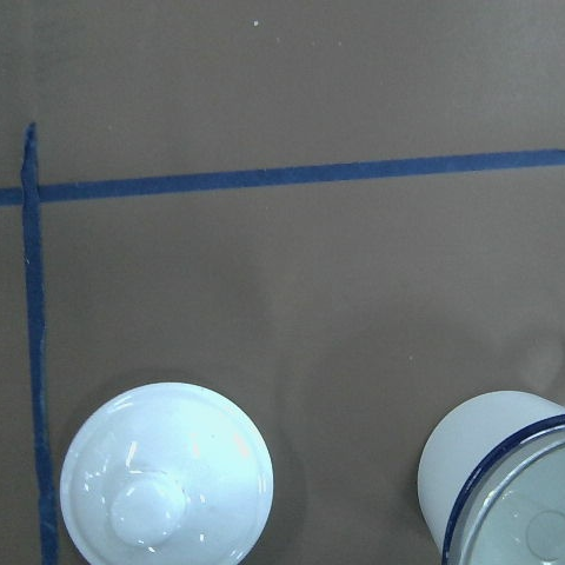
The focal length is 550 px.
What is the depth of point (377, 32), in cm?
30.5
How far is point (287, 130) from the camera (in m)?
0.30
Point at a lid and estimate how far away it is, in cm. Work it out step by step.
Location: (166, 477)
Edges: (61, 473), (271, 473)
Span in the image = 271 - 61 = 210 px
True span ≈ 10.4 cm
Depth = focal length × true span / span in the image = 550 × 10.4 / 210 = 27.2 cm
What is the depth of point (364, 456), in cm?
29.8
